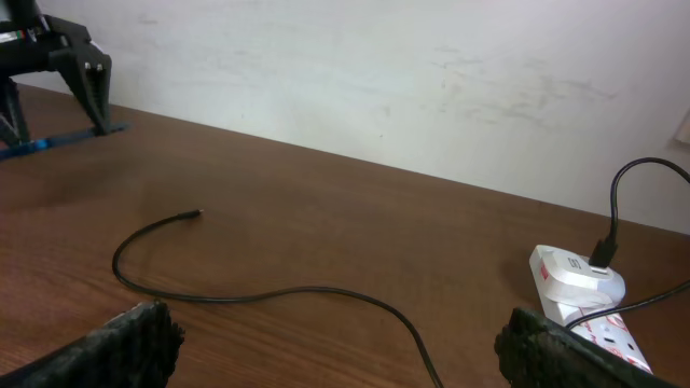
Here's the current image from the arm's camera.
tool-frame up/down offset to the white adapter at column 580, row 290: down: 145 mm
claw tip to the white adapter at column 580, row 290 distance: 322 mm
